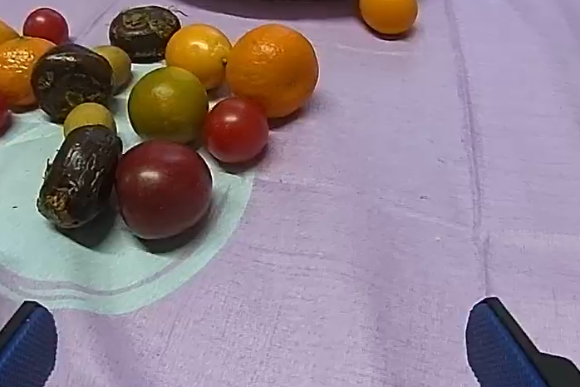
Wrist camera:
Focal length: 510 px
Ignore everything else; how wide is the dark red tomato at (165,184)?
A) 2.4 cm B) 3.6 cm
B
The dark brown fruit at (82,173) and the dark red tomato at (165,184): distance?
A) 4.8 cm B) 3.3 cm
B
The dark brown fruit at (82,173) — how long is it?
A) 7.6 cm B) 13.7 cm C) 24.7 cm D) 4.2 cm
D
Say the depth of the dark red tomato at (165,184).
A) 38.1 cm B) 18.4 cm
B
